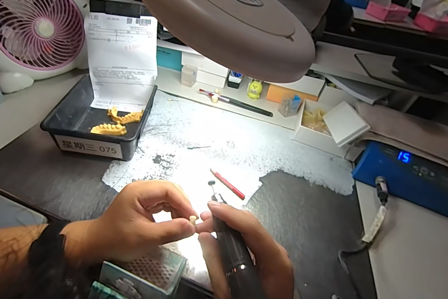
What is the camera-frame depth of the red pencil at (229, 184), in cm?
41.1
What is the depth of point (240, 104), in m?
0.59
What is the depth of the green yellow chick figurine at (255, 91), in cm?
61.9
